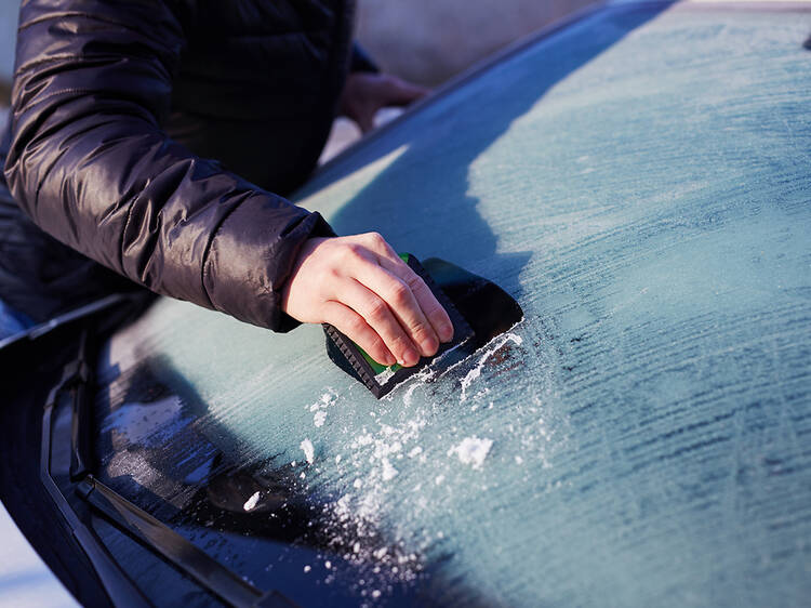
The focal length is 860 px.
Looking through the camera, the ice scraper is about 68.8cm away.
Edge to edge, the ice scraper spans 9.3cm.
